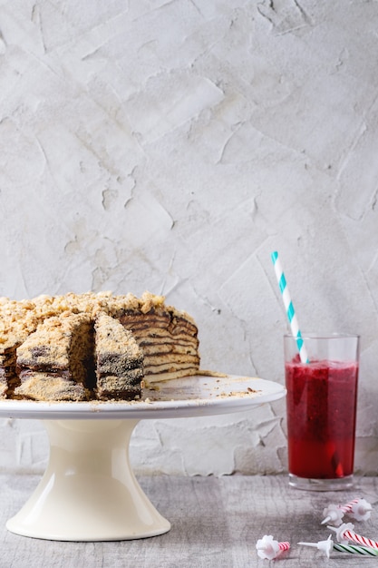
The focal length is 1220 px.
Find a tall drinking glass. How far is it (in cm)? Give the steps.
Location: (322, 410)
Edge pixels: (320, 490), (324, 337)
Apparent size = sqrt((324 - 320)**2 + (490 - 337)**2) = 153 px
Real size ~ 14.0 cm
Distance from the camera = focal length * real size / apparent size = 1220 * 14.0 / 153 = 111.6 cm
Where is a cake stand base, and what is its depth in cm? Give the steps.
Location: (88, 488)
Edge pixels: (64, 539), (121, 419)
Apparent size = sqrt((121 - 64)**2 + (539 - 419)**2) = 133 px
Real size ~ 10.6 cm
Distance from the camera = focal length * real size / apparent size = 1220 * 10.6 / 133 = 97.2 cm
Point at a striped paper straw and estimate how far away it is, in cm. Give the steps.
Location: (289, 307)
Edge pixels: (273, 252), (305, 362)
Apparent size = sqrt((305 - 273)**2 + (362 - 252)**2) = 115 px
Real size ~ 10.4 cm
Distance from the camera = focal length * real size / apparent size = 1220 * 10.4 / 115 = 110.3 cm
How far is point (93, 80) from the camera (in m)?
1.191
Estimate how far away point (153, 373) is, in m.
1.042
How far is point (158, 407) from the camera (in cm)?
89.0
